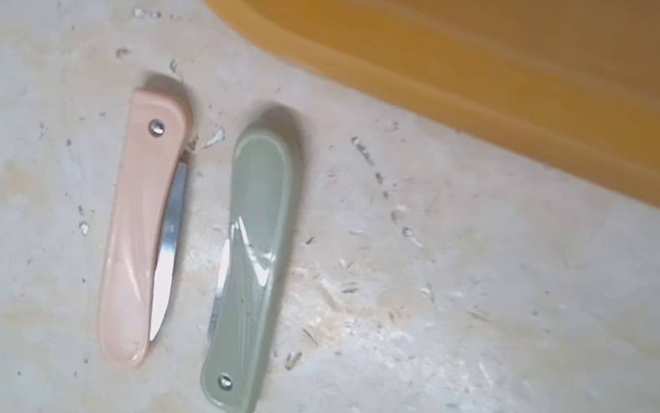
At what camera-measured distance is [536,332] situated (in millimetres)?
190

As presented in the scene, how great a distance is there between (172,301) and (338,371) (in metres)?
0.06

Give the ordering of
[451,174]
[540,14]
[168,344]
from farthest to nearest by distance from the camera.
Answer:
[168,344], [451,174], [540,14]

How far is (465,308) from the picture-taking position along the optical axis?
7.52 inches

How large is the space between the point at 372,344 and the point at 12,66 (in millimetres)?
162

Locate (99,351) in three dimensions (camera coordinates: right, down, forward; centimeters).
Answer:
(-9.4, 5.4, 22.1)

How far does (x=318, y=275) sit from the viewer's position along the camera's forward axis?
0.20 meters

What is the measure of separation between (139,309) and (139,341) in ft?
0.04

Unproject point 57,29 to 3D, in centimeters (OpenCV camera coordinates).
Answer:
(-10.0, -6.0, 18.7)

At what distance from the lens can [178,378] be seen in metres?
0.22

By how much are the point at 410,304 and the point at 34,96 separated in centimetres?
15.3

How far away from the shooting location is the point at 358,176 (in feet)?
0.61

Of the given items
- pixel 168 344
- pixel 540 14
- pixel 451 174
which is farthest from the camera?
pixel 168 344

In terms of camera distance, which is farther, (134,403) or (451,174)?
(134,403)

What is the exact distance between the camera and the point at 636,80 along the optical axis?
16.0cm

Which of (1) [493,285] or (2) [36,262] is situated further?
(2) [36,262]

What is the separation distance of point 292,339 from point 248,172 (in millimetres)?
59

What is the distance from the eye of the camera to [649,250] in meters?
0.18

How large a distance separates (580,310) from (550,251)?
0.02m

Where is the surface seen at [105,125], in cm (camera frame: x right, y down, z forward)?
(-8.3, -2.8, 19.3)

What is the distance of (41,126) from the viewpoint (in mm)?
199

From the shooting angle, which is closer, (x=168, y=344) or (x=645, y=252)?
(x=645, y=252)

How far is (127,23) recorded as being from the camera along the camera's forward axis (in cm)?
18.2
